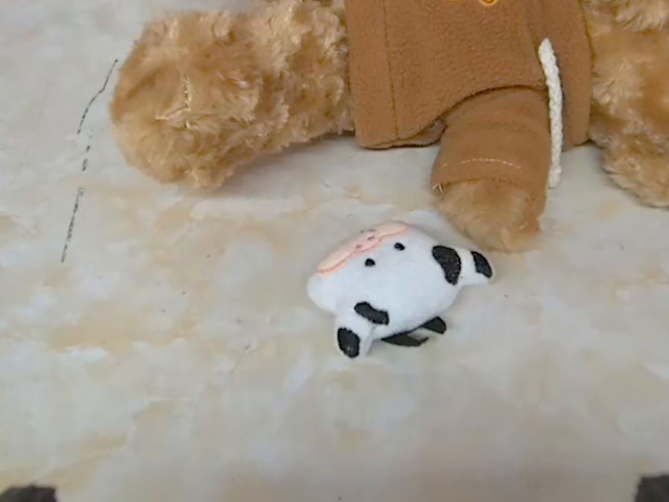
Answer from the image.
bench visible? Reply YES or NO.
NO.
Give the pixel coordinates of a bear.
(453, 12)
How broad is the cow plush?
Approximately 5.9 cm.
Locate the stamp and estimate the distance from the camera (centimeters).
Not found.
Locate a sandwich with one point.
Not in the image.
